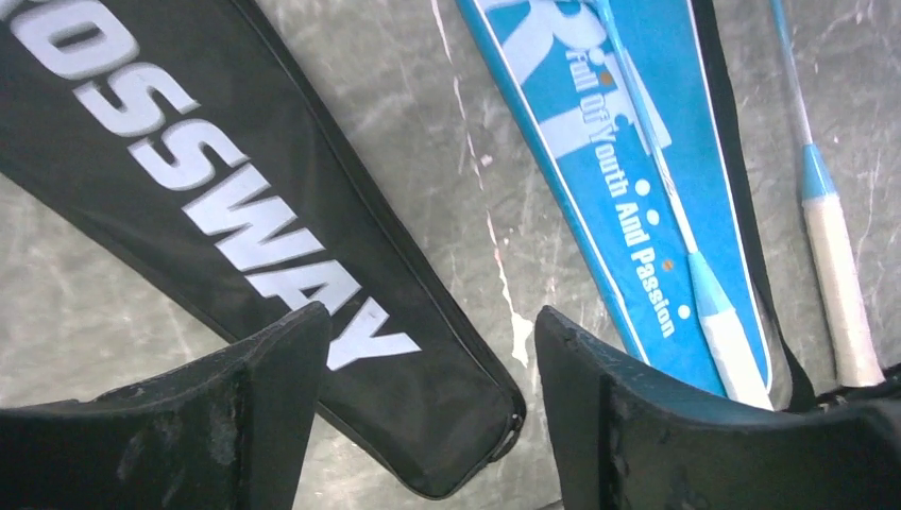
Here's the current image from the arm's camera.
Prompt: Which direction, right or left, gets the white-wrapped racket handle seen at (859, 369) over to the blue cover seen at (542, 41)?
Response: left

Prompt: in the photo, does the white-wrapped racket handle have to go down or up to get to the blue cover seen at (542, 41)?
Response: up

